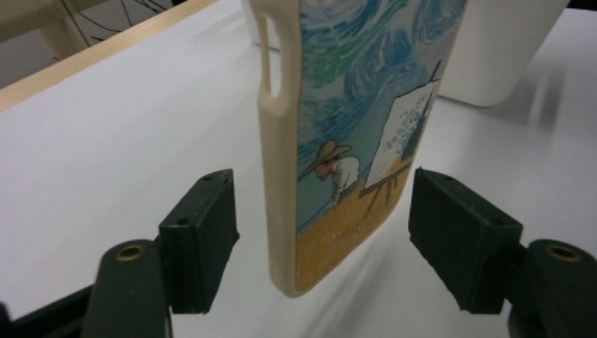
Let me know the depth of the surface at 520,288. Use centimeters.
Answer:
6.6cm.
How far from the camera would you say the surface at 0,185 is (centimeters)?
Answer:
22.9cm.
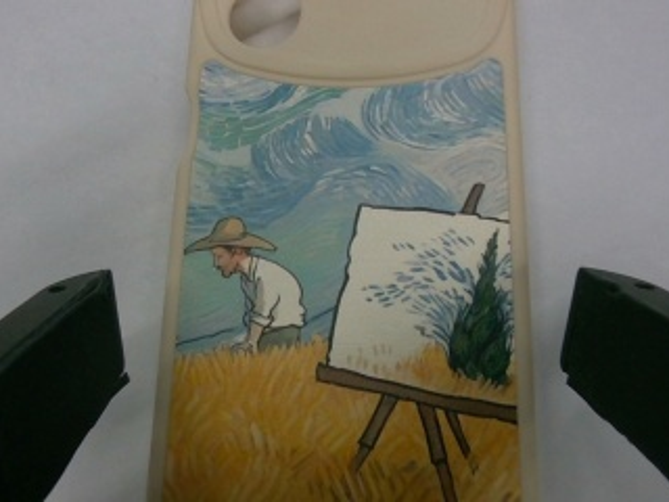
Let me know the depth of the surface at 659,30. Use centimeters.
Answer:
12.6cm.
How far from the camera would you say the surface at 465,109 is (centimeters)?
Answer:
11.7cm.
